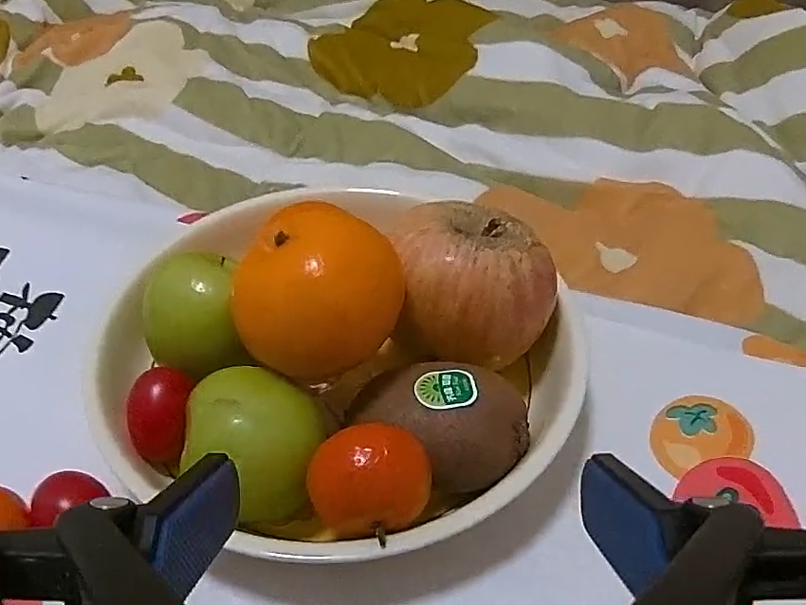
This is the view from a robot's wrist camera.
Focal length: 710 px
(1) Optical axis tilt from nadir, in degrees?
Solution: 47
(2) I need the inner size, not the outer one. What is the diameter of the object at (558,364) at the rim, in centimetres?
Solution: 18.8
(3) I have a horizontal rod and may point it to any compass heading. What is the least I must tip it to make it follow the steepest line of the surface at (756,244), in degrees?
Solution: 7
